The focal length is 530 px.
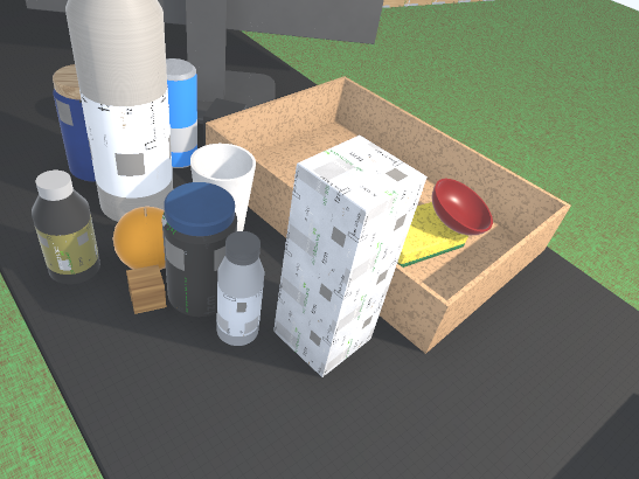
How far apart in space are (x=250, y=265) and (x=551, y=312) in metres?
0.369

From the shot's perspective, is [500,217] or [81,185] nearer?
[81,185]

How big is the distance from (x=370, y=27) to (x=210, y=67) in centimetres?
24.8

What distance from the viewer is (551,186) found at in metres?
2.212

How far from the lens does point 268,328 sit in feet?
1.776

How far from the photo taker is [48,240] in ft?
1.654

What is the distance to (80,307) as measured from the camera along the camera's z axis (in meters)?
0.526

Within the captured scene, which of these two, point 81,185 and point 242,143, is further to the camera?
point 242,143

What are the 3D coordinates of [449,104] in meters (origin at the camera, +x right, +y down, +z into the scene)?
(0.631, -0.658, 2.628)

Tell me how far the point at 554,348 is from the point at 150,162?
0.483 meters

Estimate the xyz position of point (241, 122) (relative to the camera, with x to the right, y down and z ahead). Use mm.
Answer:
(-105, -157, 710)

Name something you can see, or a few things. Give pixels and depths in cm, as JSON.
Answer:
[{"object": "cube", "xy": [146, 289], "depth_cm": 51.6}, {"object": "box", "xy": [342, 248], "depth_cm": 40.4}, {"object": "bowl", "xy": [460, 208], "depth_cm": 68.1}, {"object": "jar", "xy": [196, 244], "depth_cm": 46.5}]

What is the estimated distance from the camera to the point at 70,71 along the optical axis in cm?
60.7

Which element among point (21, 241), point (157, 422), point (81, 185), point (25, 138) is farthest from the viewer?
point (25, 138)

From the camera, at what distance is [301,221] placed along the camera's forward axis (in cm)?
42.7

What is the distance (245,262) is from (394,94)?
7.666ft

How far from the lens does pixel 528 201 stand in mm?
683

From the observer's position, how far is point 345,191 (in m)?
0.383
